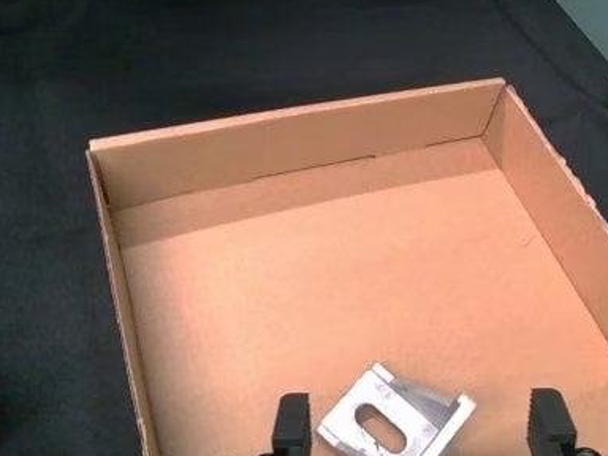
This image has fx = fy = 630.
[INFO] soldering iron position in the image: not in this picture
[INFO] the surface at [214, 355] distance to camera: 0.255 metres
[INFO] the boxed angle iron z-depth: 0.237 metres
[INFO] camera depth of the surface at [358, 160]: 0.319 metres
